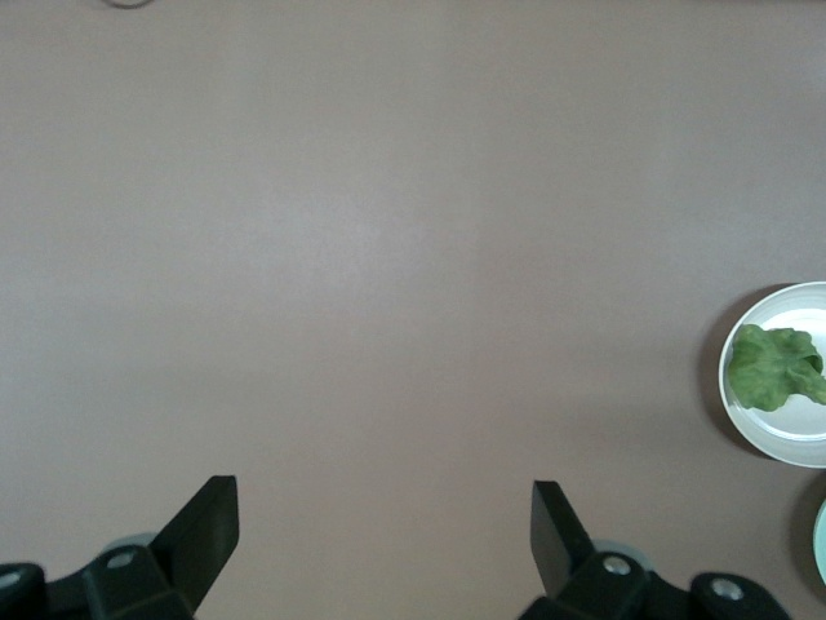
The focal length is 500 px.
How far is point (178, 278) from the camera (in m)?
0.648
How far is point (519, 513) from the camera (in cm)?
59.8
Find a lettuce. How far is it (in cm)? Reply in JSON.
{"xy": [776, 364], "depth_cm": 52.2}
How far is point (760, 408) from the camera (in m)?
0.534
